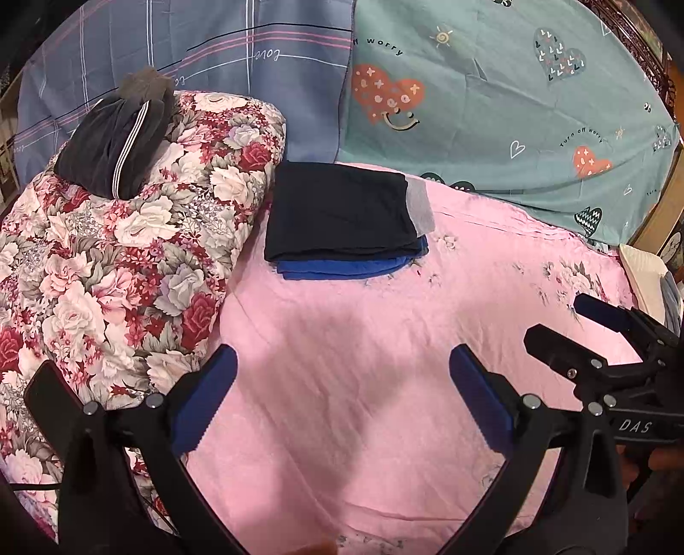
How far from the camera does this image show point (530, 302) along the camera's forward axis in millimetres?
418

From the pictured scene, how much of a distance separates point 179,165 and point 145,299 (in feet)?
0.650

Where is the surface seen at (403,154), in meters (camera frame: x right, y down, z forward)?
(0.141, -0.272, 0.550)

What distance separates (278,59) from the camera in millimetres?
364

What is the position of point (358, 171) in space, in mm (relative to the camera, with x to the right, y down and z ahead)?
(26, -159, 392)

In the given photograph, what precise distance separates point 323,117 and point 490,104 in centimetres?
35.3

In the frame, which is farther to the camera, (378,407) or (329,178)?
(329,178)

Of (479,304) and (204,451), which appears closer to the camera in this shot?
(204,451)

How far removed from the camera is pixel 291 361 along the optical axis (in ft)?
1.034

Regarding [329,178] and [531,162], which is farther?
[531,162]

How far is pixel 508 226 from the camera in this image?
531 mm

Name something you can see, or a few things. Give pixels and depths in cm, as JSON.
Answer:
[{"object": "floral quilt", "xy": [128, 256], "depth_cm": 22.6}, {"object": "pink bedsheet", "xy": [342, 406], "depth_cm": 28.8}]

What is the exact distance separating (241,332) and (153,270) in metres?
0.142

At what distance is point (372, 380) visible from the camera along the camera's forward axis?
1.028 feet

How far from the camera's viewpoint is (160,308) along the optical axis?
0.736ft

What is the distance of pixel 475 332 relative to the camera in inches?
14.58

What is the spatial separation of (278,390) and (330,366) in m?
0.072

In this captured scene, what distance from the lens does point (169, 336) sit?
223 millimetres
